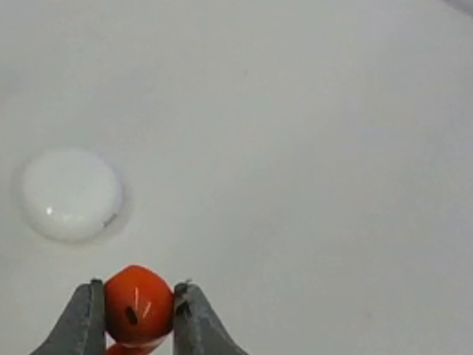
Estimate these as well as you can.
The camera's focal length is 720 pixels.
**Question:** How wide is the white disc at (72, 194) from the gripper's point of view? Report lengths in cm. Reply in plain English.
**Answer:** Width-wise, the white disc at (72, 194) comes in at 4.9 centimetres.

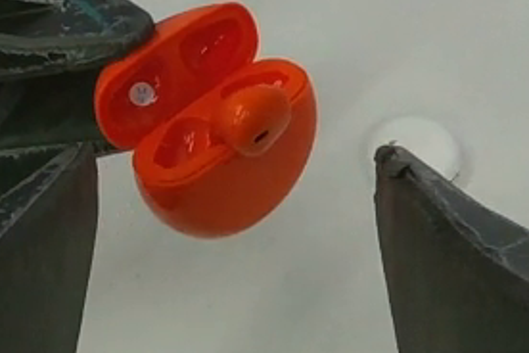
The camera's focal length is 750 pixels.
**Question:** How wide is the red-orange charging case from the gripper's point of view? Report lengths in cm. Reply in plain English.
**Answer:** Width-wise, the red-orange charging case comes in at 4.5 centimetres.

